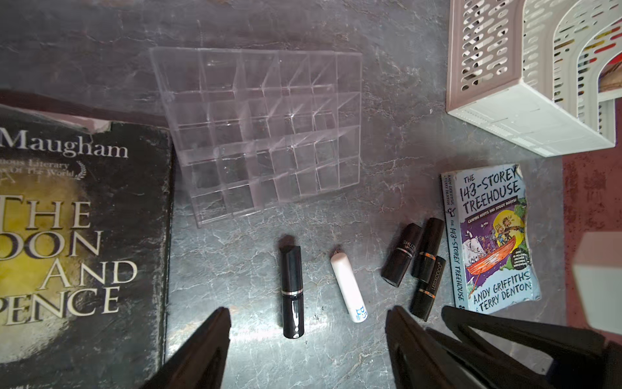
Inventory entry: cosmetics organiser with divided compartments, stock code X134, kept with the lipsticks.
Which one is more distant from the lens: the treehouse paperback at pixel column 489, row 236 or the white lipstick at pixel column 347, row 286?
The treehouse paperback
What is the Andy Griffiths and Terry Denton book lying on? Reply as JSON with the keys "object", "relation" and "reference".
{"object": "Andy Griffiths and Terry Denton book", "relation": "on", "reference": "grey marbled tabletop"}
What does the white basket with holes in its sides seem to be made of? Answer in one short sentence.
It seems to be made of plastic.
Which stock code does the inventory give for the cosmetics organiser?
Stock code X134
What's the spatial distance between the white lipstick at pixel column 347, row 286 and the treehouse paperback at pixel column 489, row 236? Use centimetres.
24.3 cm
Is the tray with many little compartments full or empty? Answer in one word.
Empty
